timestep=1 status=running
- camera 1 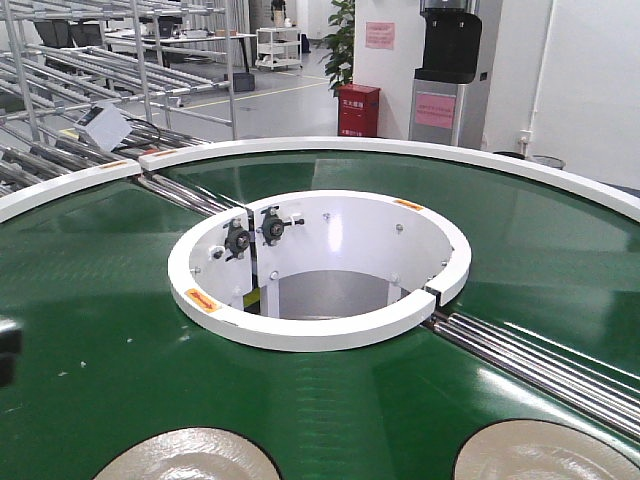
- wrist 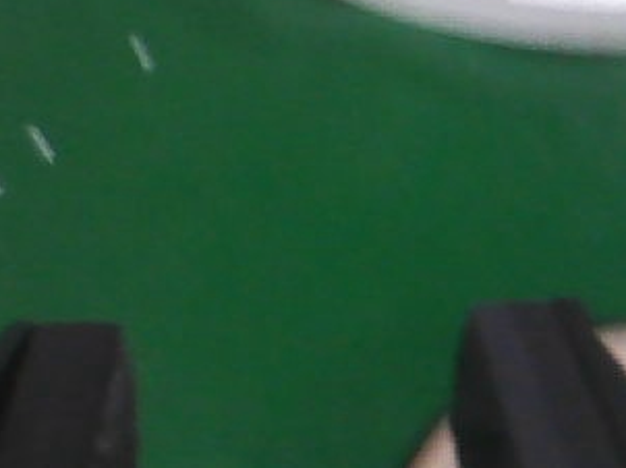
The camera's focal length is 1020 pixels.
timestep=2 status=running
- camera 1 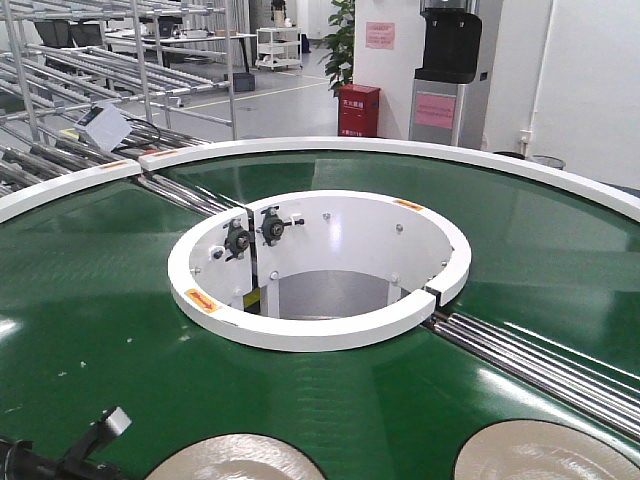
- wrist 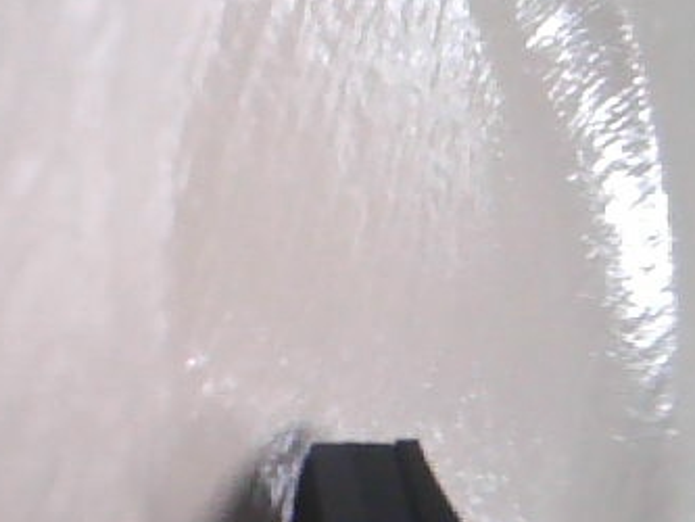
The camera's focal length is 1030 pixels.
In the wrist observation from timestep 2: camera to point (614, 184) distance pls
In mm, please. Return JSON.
{"answer_mm": 202}

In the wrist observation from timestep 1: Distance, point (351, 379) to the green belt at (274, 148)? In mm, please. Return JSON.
{"answer_mm": 126}

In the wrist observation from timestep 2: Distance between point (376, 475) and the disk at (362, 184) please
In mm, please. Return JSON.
{"answer_mm": 52}

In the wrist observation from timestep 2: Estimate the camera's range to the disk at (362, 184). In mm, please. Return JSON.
{"answer_mm": 142}

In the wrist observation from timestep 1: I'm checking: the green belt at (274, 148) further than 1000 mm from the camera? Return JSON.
{"answer": false}

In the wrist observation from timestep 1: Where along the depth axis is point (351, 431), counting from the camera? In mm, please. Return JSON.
{"answer_mm": 402}

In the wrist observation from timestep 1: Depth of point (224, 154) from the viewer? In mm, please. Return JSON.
{"answer_mm": 484}

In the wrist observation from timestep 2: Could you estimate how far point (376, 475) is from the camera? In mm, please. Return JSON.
{"answer_mm": 100}

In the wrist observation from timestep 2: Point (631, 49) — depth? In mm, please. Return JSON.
{"answer_mm": 201}

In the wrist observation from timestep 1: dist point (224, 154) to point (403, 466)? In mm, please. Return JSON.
{"answer_mm": 171}

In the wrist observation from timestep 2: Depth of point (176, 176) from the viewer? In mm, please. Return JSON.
{"answer_mm": 107}

